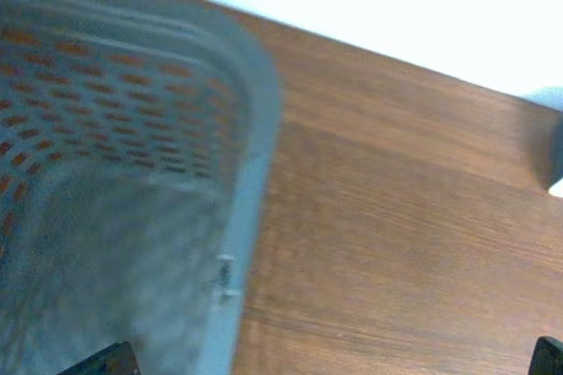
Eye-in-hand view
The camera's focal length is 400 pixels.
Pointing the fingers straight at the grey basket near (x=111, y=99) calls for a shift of 0.19 m left and 0.02 m up.
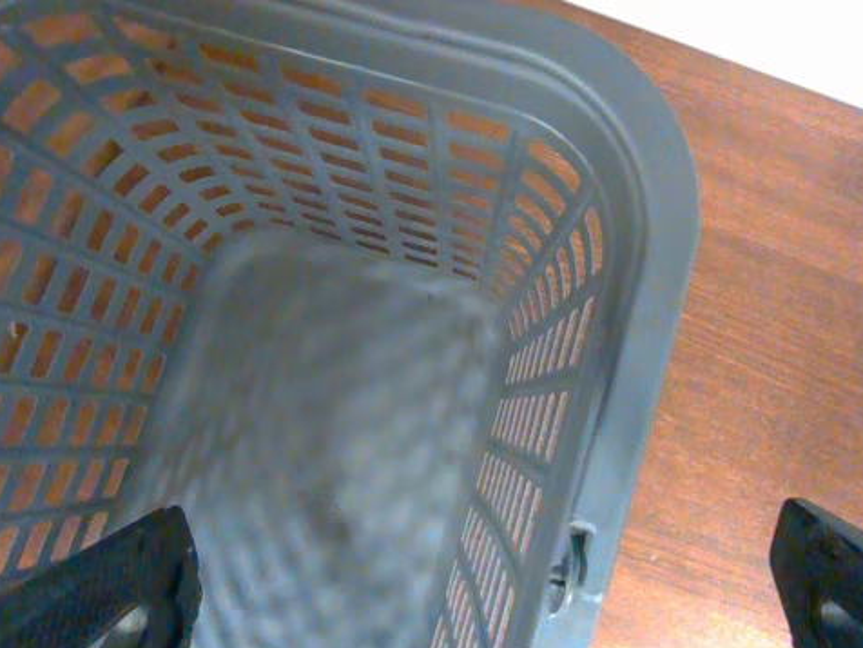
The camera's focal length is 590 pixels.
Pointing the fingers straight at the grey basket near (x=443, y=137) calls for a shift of 0.02 m left and 0.04 m up.
